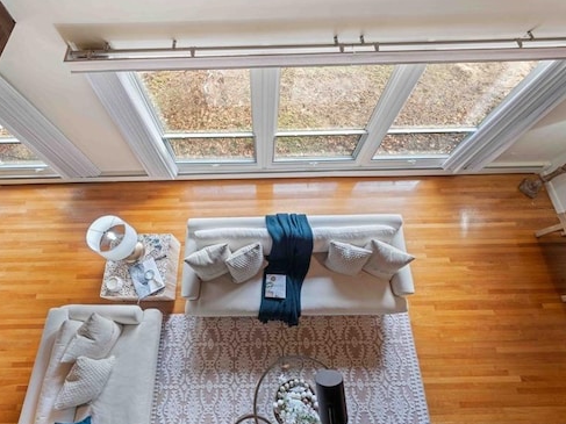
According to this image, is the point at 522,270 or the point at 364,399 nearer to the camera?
the point at 364,399

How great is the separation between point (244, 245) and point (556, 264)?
274 centimetres

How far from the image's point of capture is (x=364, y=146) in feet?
9.94

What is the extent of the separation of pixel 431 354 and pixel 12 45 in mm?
3504

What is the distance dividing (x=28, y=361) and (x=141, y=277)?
3.82 ft

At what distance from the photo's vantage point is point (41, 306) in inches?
105

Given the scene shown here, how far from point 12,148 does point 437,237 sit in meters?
4.01

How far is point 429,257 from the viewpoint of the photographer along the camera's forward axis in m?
3.04

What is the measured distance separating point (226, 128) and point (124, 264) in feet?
4.51

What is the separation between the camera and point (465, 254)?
307 centimetres

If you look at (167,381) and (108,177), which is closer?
(167,381)

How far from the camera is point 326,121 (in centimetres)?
281

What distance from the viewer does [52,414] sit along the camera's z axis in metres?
1.93

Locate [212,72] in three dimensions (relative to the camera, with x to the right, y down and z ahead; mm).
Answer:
(-498, -968, 2238)

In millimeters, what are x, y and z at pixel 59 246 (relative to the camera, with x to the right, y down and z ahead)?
(-2092, 325, 2941)

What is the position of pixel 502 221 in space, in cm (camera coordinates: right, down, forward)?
(203, 8, 324)

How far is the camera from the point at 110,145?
9.05ft

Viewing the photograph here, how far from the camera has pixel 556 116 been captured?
8.97 ft

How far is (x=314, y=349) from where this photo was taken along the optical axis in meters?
2.56

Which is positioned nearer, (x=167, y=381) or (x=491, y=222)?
(x=167, y=381)

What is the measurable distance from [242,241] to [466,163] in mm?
2286
